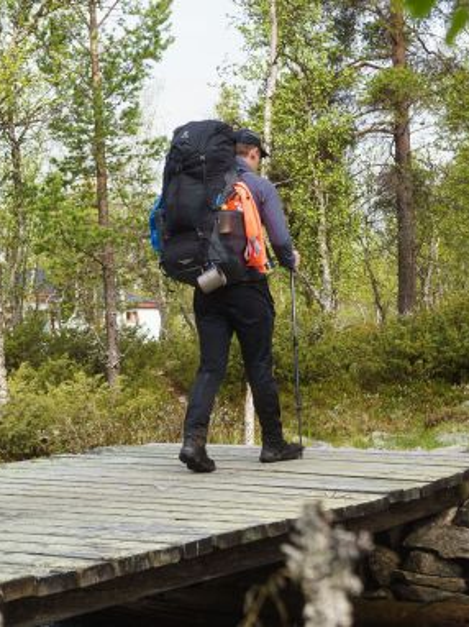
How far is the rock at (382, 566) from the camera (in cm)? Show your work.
Edge pixels: (389, 548), (372, 582)
True size: about 29.9 cm
Size in the image = sqrt((389 - 372)^2 + (582 - 548)^2) = 38 px
Focal length: about 1030 px
Distance from the camera = focal length * true size / size in the image = 1030 * 29.9 / 38 = 810.4 cm
